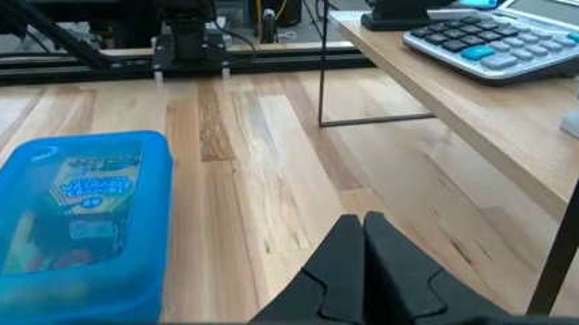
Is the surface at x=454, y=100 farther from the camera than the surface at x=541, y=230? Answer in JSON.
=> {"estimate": false}
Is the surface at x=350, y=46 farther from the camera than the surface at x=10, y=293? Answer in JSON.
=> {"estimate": true}
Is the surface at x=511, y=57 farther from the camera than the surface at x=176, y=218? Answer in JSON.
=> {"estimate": false}
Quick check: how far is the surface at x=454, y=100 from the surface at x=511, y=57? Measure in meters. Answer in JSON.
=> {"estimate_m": 0.064}
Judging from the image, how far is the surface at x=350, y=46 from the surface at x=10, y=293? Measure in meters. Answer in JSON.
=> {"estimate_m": 0.713}
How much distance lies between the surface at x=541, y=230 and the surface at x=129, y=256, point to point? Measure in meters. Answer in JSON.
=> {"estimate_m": 0.355}
